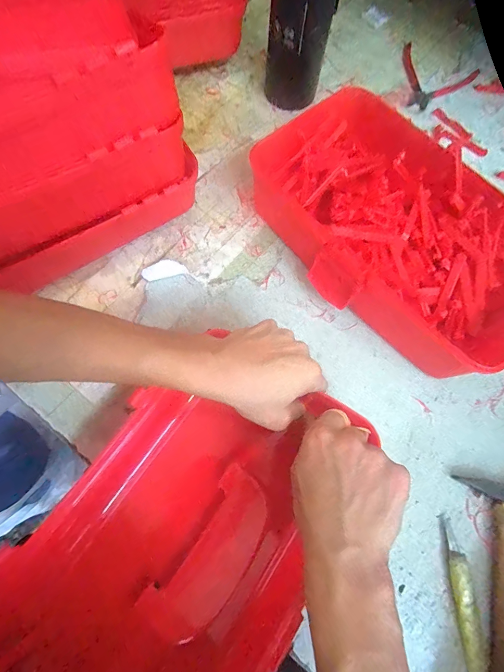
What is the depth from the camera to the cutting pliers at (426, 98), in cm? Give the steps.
Opposite edges: (405, 72), (479, 72)
Real size parallel to the image plane ~ 12.3 cm
Apparent size = 479 - 405 = 74 px
Focal length ~ 330 px
Distance from the camera = focal length * real size / apparent size = 330 * 12.3 / 74 = 54.9 cm
